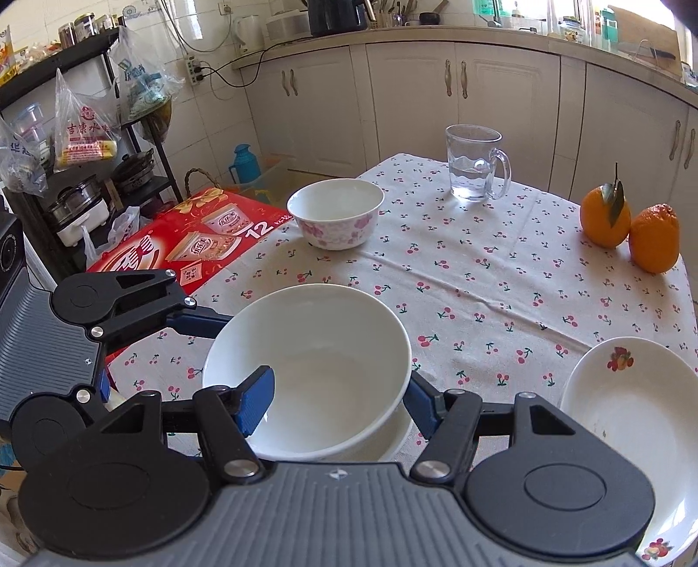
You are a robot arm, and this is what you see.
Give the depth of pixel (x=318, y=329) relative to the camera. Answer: about 18.1 cm
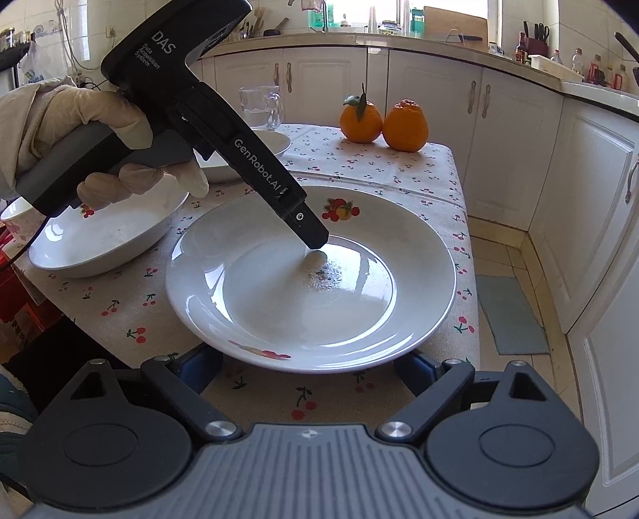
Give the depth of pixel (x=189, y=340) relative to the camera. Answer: about 16.3 cm
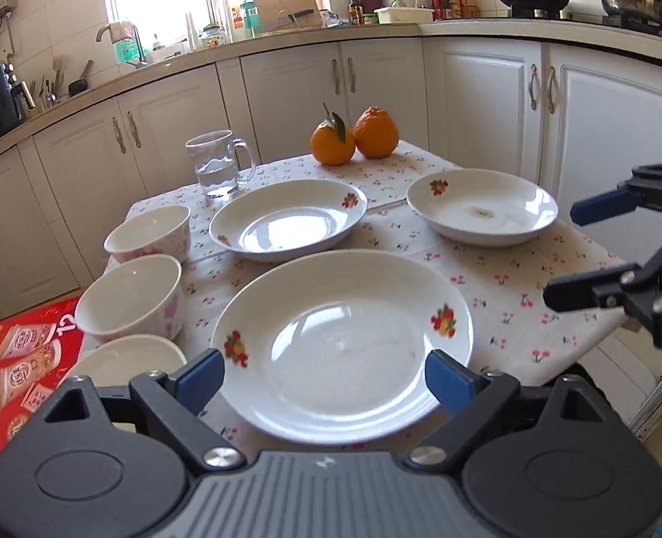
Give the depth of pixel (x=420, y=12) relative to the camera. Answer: about 116.8 cm
